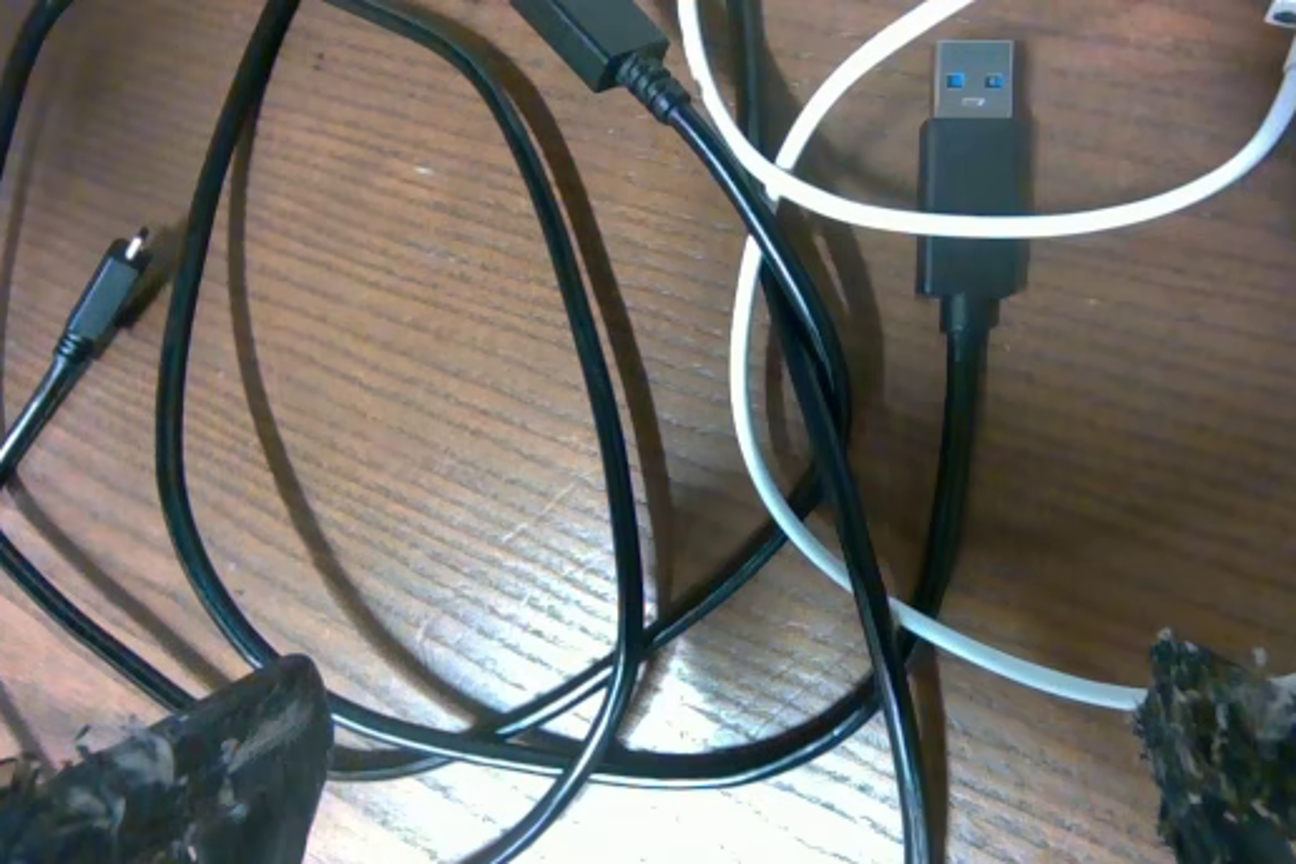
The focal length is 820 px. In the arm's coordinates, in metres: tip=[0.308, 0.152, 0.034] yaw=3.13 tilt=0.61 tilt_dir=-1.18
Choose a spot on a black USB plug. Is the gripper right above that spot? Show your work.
Black USB plug: at (975, 136)
Going straight down, the gripper lands at: (791, 689)
Error right in the image ≈ 0.033 m
Error up in the image ≈ 0.087 m
Image right, in the arm's axes = (cos(yaw), sin(yaw)) = (cos(3.13), sin(3.13)) = (-1.000, 0.012)
Image up, in the arm's axes = (-sin(yaw), cos(yaw)) = (-0.012, -1.000)
Move = error right × image right + error up × image up = 0.033 × (-1.000, 0.012) + 0.087 × (-0.012, -1.000) = (-0.034, -0.087) m
New position = tip + move = (0.308, 0.152) + (-0.034, -0.087) = (0.274, 0.065) m
Distance to move = √((-0.034)² + (-0.087)²) = 0.093 m
Lined up (within 0.02 m)? 0.093 ≥ 0.02, so no
